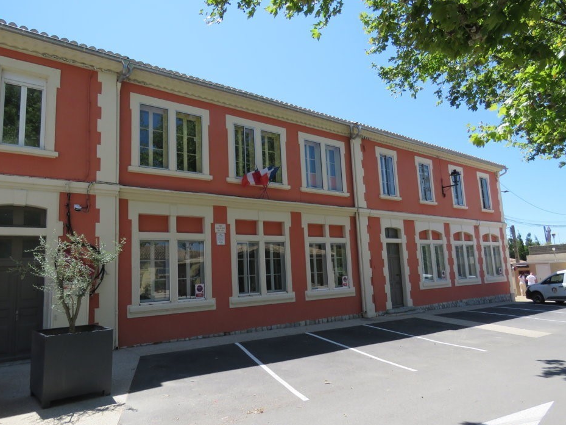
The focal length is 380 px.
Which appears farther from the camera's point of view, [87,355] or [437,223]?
[437,223]

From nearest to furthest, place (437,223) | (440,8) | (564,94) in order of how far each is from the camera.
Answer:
(440,8)
(564,94)
(437,223)

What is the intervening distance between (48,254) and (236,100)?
22.4ft

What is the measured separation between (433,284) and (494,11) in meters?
13.0

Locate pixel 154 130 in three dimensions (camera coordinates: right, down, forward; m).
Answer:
(-3.39, -2.16, 9.98)

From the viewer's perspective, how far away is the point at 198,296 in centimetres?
982

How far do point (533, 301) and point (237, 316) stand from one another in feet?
54.9

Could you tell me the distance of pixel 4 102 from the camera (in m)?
8.04

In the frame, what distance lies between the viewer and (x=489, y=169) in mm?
20577

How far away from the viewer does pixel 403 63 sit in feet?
32.3

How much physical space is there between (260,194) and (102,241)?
4682 mm

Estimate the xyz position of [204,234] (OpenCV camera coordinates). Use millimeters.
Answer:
(-2120, 592, 10199)

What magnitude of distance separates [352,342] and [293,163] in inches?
234

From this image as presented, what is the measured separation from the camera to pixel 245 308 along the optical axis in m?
10.5

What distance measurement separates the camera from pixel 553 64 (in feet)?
20.7

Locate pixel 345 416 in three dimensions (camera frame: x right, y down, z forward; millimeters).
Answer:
(790, 2571, 4756)

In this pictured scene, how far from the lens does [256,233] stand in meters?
11.3

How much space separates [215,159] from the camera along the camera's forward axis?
10.8 meters

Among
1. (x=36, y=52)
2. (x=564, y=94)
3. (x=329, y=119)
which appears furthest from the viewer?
(x=329, y=119)

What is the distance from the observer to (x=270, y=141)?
484 inches

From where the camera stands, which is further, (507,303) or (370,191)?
(507,303)

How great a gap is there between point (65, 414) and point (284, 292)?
7.20m

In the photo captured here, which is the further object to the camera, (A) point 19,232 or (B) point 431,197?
(B) point 431,197
